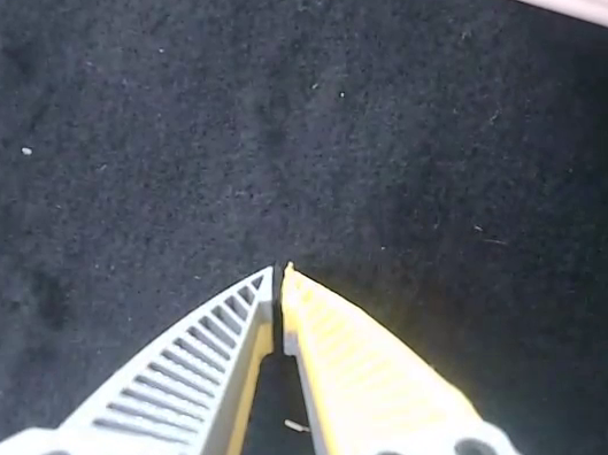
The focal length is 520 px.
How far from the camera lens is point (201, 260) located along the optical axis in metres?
0.140

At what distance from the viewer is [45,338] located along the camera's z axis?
0.469ft

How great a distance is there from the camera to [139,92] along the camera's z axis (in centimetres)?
14.4

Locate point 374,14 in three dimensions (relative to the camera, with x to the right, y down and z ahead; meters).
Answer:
(0.020, -0.061, 0.148)

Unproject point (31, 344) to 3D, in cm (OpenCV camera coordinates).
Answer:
(-7.4, 3.1, 14.3)

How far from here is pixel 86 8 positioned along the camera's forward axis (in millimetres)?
152

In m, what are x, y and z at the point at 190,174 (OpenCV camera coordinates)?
(-0.031, -0.015, 0.142)

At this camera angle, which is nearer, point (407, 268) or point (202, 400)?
point (202, 400)

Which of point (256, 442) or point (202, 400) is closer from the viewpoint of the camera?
point (202, 400)

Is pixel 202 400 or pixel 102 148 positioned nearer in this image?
pixel 202 400

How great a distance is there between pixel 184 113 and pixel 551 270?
106mm

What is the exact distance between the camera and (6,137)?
14.9 centimetres

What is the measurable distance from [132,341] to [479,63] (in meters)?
0.121

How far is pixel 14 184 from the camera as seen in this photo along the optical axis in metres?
0.147

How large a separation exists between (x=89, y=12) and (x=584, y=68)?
142mm

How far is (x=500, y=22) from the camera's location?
144mm

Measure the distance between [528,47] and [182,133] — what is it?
9.9 cm

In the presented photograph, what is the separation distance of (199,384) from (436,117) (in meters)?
0.095

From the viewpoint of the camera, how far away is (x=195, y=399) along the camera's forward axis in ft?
0.297

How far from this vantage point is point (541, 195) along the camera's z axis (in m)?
0.142

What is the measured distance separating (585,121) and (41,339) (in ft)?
0.521
